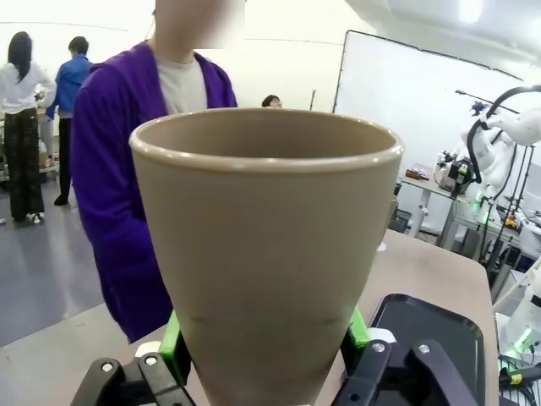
Input: Judging by depth only, is the cup @ (266, 246) nearer to the viewer than the spot at pixel (500, 146)?
Output: yes
Input: Find the distance between the cup @ (266, 246) and the spot at pixel (175, 127).
Output: 0.06 m
Input: At what distance from the camera does the spot at pixel (421, 51) appear?
Output: 2.84 m
